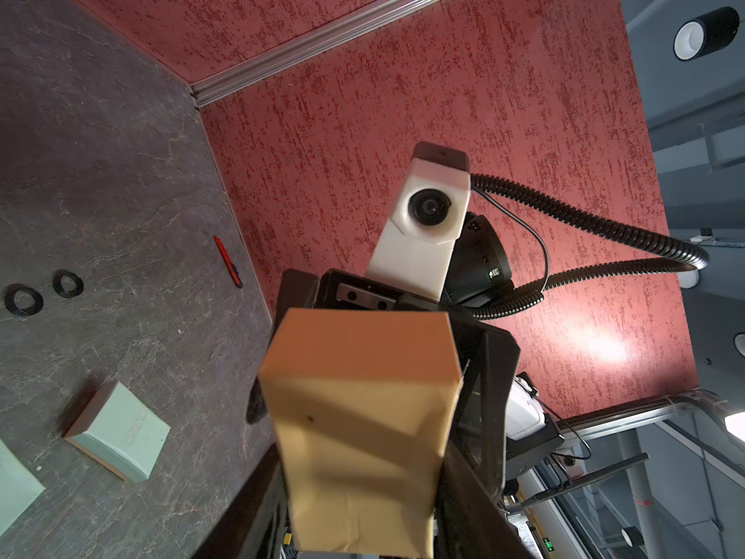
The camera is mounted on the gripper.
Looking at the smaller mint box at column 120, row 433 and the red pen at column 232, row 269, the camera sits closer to the smaller mint box.
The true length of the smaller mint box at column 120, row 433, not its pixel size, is 0.080 m.
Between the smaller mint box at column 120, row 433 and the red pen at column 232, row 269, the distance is 0.360 m.
